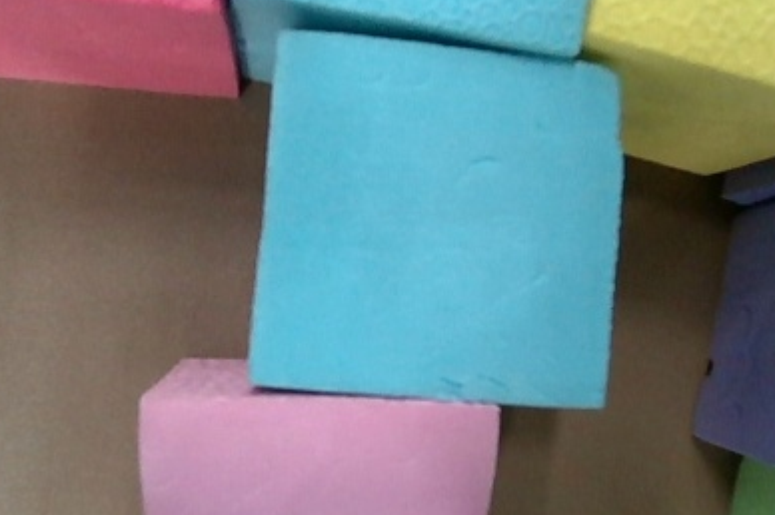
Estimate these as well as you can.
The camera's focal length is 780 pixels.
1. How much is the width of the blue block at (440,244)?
approximately 5.8 centimeters
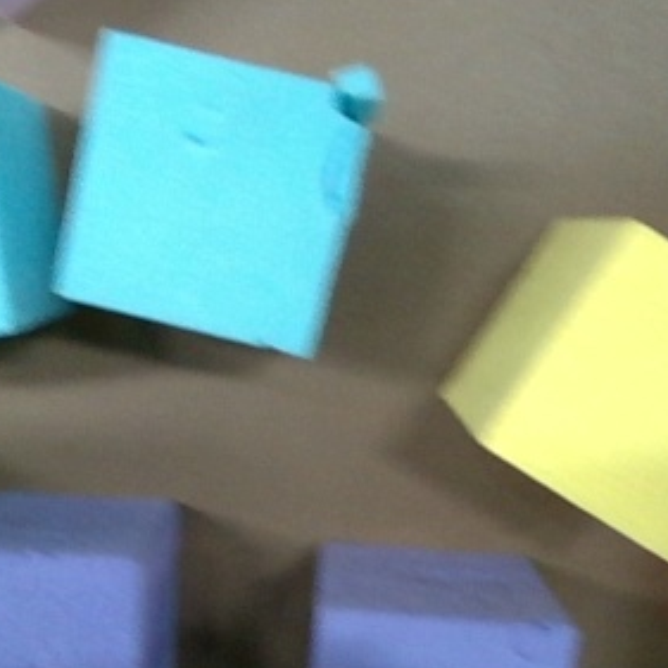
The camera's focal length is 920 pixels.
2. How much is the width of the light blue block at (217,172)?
approximately 6.1 centimeters
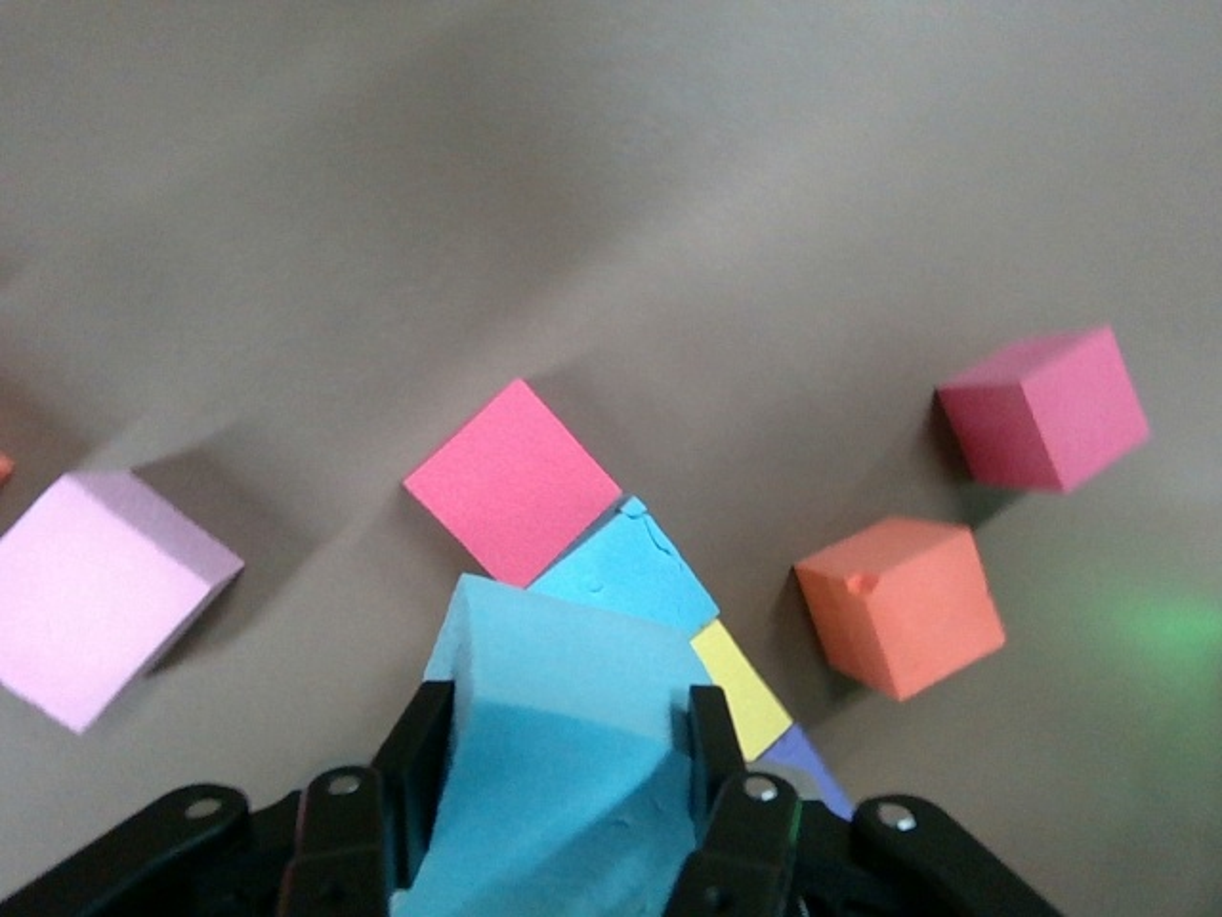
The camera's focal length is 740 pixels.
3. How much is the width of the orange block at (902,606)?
approximately 8.3 centimeters
